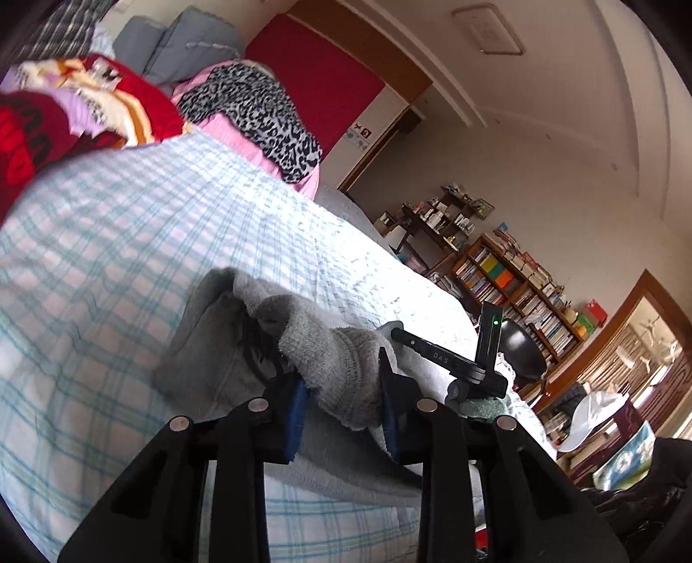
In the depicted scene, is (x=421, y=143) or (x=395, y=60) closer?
(x=395, y=60)

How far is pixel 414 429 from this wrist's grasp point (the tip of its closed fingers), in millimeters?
64

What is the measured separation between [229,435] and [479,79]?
170.12 inches

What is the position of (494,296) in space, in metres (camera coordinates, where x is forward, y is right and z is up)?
(2.442, 1.569, -0.112)

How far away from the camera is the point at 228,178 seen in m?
0.526

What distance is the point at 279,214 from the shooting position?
23.28 inches

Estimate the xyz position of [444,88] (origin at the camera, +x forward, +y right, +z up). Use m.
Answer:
(3.291, 1.693, 3.280)

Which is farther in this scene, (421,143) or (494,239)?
(421,143)

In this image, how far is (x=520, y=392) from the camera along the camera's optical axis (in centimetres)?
183.5

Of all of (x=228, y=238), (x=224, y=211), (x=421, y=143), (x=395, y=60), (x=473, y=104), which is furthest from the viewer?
(x=421, y=143)

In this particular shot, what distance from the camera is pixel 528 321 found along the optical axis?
194.8 cm

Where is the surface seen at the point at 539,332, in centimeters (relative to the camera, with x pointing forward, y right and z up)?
(187.7, 175.3, -41.7)

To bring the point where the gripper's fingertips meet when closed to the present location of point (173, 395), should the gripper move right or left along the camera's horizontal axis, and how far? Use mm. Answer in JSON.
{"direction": "left", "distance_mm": 113}

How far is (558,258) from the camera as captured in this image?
2009 millimetres

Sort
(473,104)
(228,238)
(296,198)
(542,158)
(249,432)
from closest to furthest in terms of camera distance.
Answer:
(249,432) → (228,238) → (296,198) → (542,158) → (473,104)

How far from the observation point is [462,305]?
2756 mm

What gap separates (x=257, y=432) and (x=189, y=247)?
0.279 metres

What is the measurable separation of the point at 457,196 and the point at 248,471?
12.713ft

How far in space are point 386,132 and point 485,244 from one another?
2.413 meters

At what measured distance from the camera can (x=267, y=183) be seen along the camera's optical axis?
63.7 centimetres

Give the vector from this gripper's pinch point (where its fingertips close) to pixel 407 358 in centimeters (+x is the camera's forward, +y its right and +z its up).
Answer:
(26.6, 10.2, -7.9)

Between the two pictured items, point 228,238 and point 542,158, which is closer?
point 228,238

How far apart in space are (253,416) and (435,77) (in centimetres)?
482.8

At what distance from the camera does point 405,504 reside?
0.185 meters

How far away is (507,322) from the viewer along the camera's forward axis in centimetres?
138.8

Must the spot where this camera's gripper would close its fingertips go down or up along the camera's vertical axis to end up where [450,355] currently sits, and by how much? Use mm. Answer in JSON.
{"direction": "down", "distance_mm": 51}

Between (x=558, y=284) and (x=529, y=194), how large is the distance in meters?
1.305
